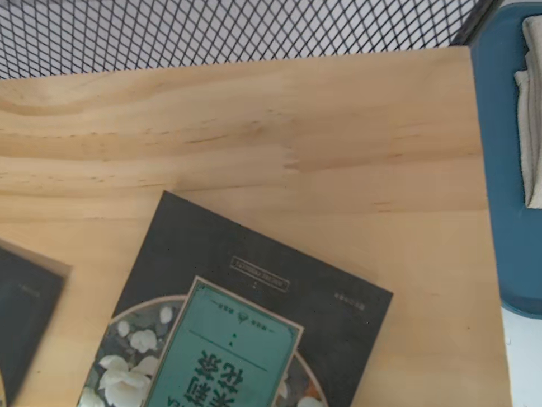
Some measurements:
Measured from the camera, the spot at pixel [192, 340] is 123 mm away.
From the viewpoint of this photo, the spot at pixel [150, 330] is 122 mm away.
By my estimate, the spot at pixel [168, 222] is 133 mm from the camera.
The spot at pixel [536, 176] sits 334 mm from the camera.
The photo places the spot at pixel [447, 188] at a depth of 148 mm.
